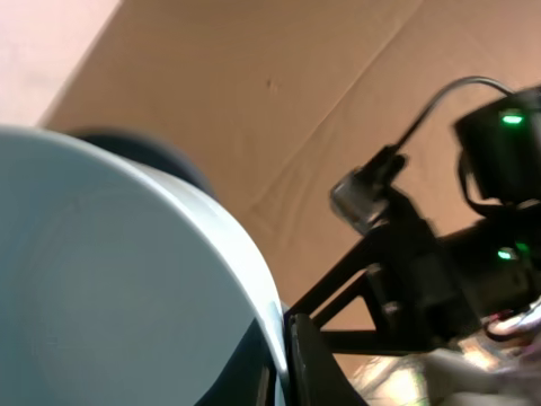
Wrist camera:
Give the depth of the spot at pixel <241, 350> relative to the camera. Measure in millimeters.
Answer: The depth is 72 millimeters.
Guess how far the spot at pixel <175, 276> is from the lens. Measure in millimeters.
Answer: Depth: 112 millimeters.
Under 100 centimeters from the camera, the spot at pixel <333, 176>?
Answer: yes
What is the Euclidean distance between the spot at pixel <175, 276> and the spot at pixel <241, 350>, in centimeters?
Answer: About 4.6 centimeters apart.
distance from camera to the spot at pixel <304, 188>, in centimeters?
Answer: The spot at pixel <304, 188> sits about 69.4 centimeters away.
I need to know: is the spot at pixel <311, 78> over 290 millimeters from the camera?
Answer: yes
